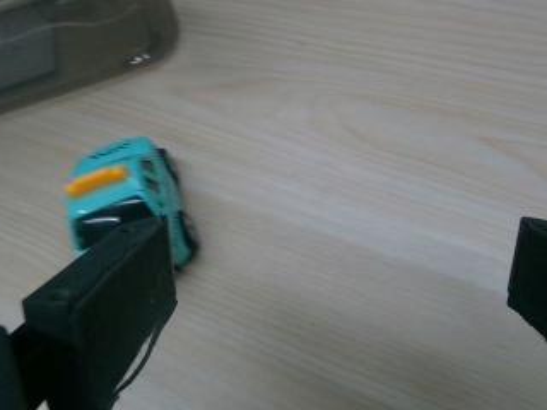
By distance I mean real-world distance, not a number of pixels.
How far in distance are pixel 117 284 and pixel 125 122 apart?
0.519 ft

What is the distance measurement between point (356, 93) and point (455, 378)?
136 mm

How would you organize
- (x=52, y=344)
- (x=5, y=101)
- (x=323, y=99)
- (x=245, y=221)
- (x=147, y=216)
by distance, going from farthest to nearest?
1. (x=5, y=101)
2. (x=323, y=99)
3. (x=245, y=221)
4. (x=147, y=216)
5. (x=52, y=344)

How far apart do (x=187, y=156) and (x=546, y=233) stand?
5.98 inches

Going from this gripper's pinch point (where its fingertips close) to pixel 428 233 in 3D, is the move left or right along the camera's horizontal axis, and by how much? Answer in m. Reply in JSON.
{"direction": "right", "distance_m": 0.042}

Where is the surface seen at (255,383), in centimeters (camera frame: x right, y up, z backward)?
(-0.6, -6.0, -12.4)

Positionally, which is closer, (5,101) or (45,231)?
(45,231)

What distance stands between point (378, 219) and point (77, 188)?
11.2cm

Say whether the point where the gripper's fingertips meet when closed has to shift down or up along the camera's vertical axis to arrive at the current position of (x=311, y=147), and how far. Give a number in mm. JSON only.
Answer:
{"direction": "up", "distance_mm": 33}

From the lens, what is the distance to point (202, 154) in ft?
0.600

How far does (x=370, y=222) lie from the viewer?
0.488 ft

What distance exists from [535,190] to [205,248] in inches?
5.43

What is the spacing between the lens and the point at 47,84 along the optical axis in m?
0.230

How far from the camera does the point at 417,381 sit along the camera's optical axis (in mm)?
116

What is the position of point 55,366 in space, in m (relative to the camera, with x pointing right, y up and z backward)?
(-0.032, -0.024, -0.057)

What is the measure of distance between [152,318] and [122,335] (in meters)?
0.010

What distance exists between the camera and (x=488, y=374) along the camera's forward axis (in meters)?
0.113

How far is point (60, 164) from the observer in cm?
19.4

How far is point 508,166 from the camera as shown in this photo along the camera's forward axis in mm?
151

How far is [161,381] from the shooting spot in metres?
0.130

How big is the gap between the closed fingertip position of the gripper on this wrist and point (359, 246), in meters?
0.038

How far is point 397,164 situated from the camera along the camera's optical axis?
161mm

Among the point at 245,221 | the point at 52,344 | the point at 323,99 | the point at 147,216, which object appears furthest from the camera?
the point at 323,99

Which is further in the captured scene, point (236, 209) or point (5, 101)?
point (5, 101)

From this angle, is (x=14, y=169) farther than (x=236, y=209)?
Yes

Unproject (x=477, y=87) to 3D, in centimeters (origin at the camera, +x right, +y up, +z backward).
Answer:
(10.3, 5.9, -17.7)

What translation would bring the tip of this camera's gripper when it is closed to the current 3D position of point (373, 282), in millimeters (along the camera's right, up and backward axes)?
(18, -23, -24)
